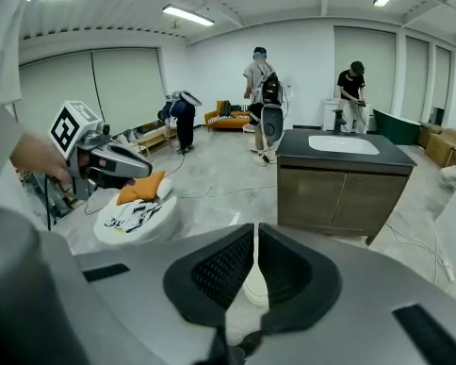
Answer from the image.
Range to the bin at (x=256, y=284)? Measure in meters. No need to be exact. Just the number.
0.86

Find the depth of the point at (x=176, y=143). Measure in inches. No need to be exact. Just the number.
148

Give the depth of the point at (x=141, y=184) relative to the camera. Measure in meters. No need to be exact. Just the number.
1.51

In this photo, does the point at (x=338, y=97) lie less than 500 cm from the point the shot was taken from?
Yes.

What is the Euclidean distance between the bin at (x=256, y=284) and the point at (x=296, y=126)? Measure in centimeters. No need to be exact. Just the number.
348

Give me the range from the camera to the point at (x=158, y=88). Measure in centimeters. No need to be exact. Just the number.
340

